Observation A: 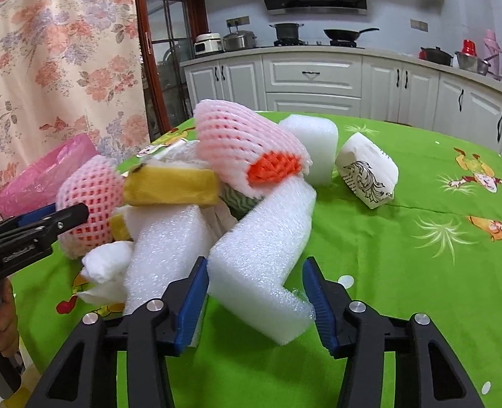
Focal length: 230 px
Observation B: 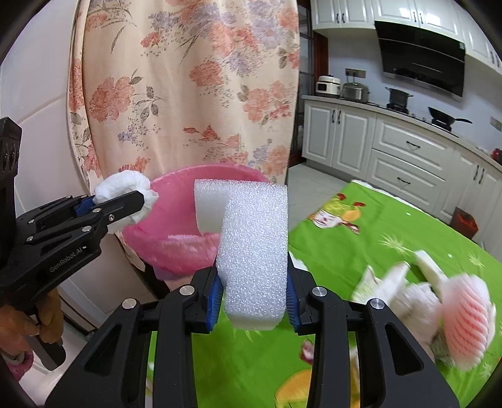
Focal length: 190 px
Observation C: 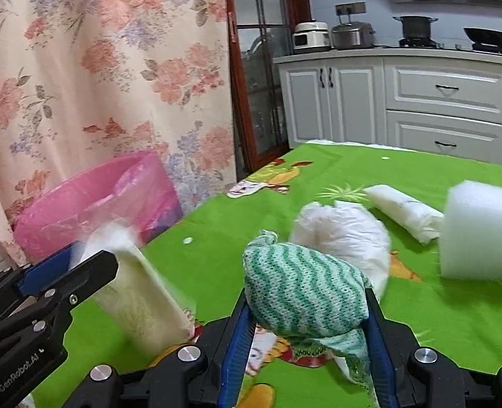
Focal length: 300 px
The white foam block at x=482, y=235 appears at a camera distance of 6.7 inches.
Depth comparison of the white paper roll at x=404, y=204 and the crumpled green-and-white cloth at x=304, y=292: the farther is the white paper roll.
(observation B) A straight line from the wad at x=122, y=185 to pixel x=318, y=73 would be 96.3 inches long.
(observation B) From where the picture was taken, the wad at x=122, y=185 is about 5.4 inches away.
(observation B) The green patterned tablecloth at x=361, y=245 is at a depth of 11.4 inches.
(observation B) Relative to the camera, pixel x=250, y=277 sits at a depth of 3.6 inches.
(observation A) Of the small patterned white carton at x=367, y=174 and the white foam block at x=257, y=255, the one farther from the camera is the small patterned white carton.
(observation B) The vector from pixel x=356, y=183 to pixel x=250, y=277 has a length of 18.9 inches.
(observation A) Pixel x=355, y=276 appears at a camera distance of 5.9 inches.
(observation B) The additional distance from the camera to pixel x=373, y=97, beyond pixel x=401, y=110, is 13.6 inches.
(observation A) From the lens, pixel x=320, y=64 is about 52.5 inches away.
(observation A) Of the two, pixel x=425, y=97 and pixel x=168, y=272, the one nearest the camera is pixel x=168, y=272.
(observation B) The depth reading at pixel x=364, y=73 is 58.0 inches.
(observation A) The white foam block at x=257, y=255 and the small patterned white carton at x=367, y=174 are 5.5 inches apart.
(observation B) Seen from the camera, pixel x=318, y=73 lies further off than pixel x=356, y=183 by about 51.9 inches.
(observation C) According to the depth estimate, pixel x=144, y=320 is 7.6 inches from the camera.
